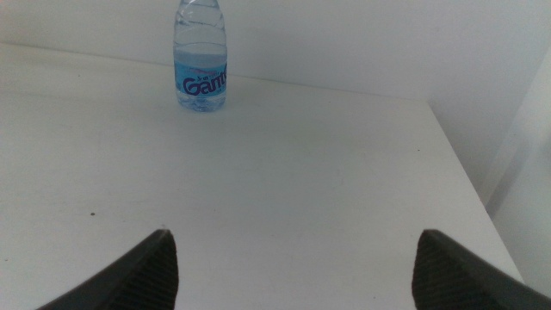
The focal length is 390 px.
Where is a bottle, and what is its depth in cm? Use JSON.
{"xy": [200, 31], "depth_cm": 46.0}
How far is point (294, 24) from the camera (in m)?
0.593
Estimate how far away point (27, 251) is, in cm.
29.8
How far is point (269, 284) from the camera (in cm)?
29.7
